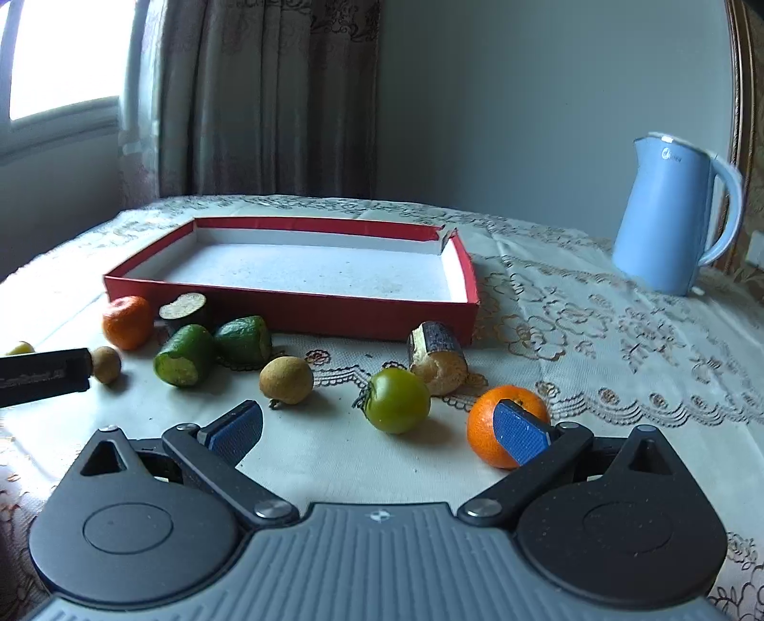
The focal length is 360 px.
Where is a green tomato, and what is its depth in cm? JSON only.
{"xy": [396, 404], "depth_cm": 17.2}
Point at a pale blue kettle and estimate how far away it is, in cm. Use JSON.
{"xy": [662, 238], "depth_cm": 38.4}
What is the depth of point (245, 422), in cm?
11.0
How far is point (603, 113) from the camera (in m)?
0.832
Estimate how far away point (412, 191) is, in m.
1.274
